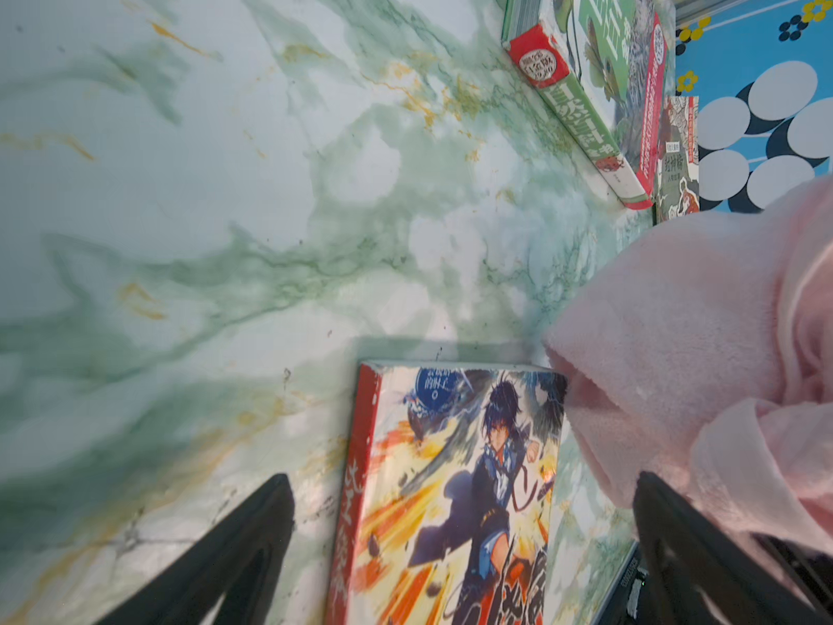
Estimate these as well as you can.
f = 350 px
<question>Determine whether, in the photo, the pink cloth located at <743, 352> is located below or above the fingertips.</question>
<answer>Above.</answer>
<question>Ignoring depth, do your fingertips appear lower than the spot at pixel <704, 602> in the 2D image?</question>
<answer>No.</answer>
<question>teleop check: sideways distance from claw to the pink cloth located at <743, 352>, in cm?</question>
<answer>12.0 cm right.</answer>
